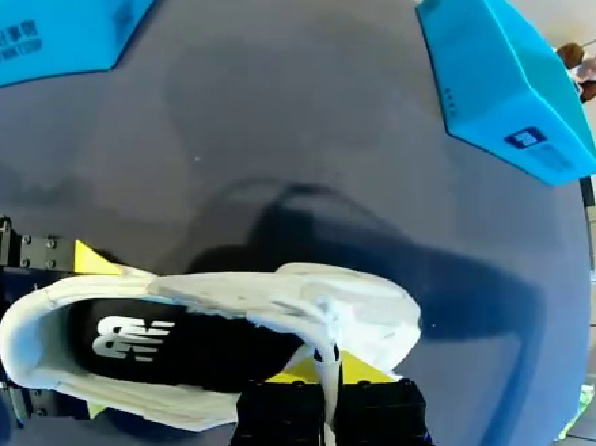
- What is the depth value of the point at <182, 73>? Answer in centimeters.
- 24.0 cm
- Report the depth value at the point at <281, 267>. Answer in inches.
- 9.1 in
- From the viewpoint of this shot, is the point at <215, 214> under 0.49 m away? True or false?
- true
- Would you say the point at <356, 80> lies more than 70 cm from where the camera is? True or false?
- false
